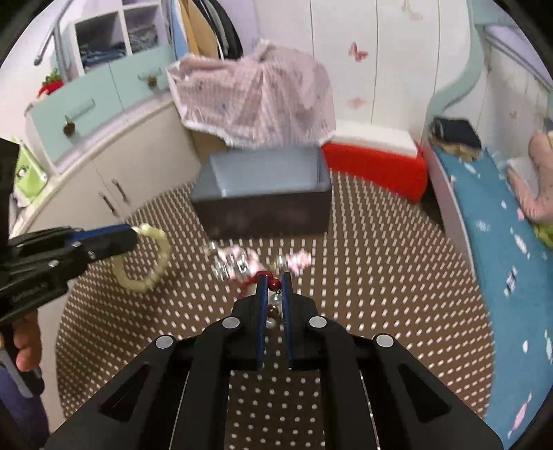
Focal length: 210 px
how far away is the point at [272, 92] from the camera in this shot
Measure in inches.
25.3 inches
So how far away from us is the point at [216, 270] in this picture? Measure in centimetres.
22.6 centimetres
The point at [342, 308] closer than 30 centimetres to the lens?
Yes
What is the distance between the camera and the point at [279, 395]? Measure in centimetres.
13.7 centimetres
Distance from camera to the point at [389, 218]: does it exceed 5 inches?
Yes
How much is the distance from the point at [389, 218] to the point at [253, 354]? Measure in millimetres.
246 millimetres
